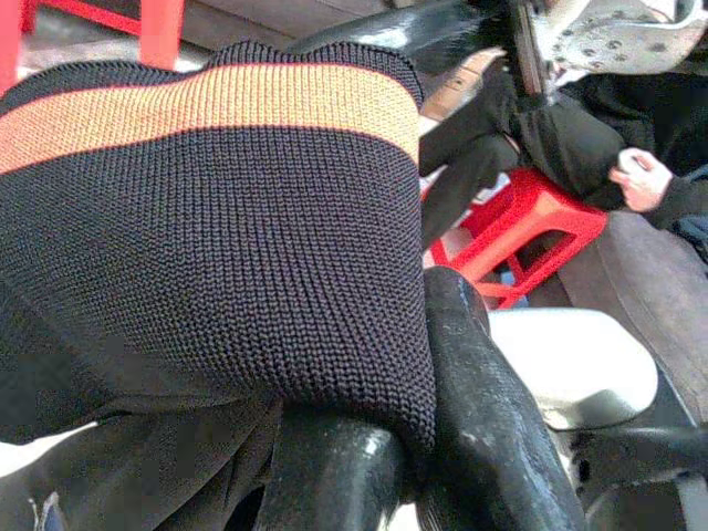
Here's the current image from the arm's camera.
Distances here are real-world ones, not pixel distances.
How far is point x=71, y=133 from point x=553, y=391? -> 12.8 inches.
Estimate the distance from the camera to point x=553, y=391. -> 12.5 inches.
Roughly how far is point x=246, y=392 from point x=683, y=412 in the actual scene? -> 13.1 inches.
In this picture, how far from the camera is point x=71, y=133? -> 2.8 inches.
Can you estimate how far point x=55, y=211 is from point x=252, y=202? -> 1.2 inches.
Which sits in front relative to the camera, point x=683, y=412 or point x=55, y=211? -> Point x=55, y=211.
